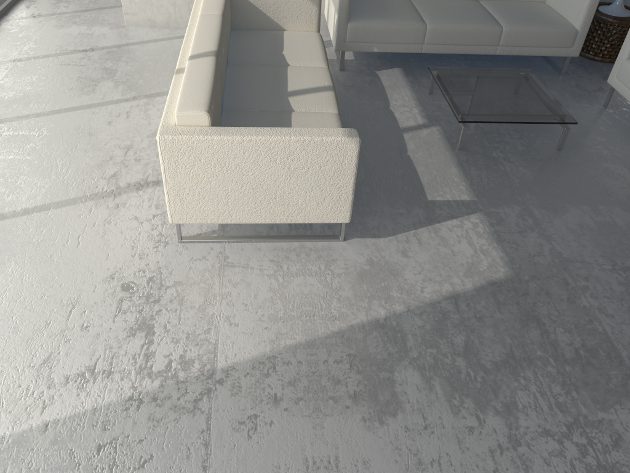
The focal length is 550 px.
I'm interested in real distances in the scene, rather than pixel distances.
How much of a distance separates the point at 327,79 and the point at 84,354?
194 cm

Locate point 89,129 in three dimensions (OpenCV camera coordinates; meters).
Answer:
(-1.34, -0.64, 3.25)

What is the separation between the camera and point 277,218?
7.90 feet

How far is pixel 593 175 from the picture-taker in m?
3.16

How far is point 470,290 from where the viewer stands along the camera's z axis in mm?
2391

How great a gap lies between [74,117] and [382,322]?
7.70 feet

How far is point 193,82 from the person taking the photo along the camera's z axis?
2.32 m

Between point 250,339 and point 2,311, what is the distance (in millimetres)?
989

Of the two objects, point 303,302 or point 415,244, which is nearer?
point 303,302

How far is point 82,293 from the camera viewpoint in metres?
2.25

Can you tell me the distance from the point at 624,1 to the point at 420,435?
15.1ft

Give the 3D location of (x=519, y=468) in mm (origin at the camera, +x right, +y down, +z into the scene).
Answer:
(667, 755, 1778)

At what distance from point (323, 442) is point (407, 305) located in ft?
2.38

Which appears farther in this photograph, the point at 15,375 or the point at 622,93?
the point at 622,93

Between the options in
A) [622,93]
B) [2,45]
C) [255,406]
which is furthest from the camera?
[2,45]

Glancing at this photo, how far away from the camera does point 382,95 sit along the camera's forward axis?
150 inches

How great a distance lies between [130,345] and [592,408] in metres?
1.71

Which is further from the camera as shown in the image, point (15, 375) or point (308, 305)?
point (308, 305)

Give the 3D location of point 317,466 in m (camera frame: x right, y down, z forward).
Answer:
(0.01, 0.74, 1.75)

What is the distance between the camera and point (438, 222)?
2747 millimetres

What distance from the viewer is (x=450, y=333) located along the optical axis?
7.21 feet

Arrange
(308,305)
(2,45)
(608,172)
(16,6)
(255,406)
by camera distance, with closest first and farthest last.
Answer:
(255,406), (308,305), (608,172), (2,45), (16,6)

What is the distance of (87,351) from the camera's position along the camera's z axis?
203cm
